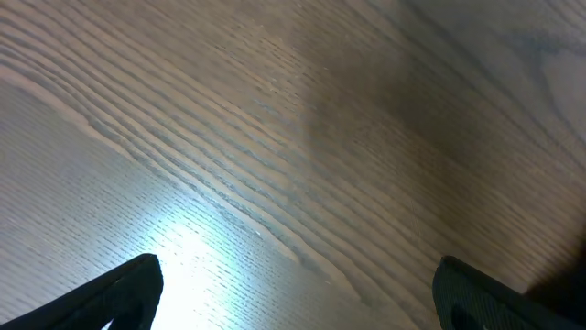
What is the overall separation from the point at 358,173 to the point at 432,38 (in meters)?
0.125

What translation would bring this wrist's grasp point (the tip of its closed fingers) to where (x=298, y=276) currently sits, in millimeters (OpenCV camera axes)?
(4, 57, 150)

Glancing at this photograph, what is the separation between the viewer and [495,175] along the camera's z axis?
9.76 inches

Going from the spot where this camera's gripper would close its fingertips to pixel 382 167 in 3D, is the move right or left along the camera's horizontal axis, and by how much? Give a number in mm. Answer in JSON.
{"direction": "right", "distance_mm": 72}

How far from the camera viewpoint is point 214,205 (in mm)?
239

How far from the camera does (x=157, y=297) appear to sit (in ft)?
0.314

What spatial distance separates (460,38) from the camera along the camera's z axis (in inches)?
9.49

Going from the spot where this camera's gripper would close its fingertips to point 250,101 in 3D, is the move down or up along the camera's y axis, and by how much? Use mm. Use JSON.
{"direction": "up", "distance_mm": 85}

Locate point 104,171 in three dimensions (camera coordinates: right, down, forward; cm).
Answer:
(-15.0, 0.5, 23.3)

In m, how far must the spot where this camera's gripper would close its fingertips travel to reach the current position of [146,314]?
0.045

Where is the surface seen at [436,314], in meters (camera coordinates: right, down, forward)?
(0.121, 0.127, 0.252)

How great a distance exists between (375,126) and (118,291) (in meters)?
0.210

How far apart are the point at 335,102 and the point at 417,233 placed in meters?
0.128

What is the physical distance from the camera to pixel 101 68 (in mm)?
229

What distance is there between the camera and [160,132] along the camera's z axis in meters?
0.233

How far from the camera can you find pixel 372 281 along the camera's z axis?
0.814ft

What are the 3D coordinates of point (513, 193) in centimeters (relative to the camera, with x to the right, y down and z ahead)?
(18.5, 2.4, 24.9)

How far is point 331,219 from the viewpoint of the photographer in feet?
0.799

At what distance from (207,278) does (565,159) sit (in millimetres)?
317

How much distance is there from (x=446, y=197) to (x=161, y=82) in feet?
0.816

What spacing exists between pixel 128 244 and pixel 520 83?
347 mm

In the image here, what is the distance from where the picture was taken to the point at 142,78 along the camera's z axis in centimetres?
23.1
